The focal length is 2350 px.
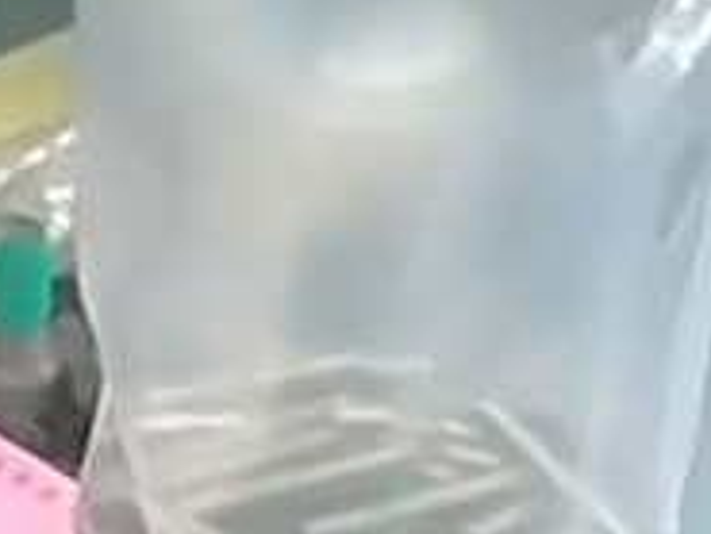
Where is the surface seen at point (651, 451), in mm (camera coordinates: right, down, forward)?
(63, 39, 506)

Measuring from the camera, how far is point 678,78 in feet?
1.46

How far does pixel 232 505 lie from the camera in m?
0.49

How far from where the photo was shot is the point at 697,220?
1.566 feet

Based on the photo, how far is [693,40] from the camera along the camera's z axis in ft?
1.47

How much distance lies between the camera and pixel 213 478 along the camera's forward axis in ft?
1.62

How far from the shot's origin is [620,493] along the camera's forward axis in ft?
1.67

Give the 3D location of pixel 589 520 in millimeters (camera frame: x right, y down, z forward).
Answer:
(50, 54, 508)

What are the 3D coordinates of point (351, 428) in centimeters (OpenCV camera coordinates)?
(-0.1, 3.5, 51.5)

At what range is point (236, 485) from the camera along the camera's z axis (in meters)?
0.50

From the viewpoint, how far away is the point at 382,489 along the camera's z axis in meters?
0.51

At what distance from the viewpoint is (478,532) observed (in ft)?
1.67
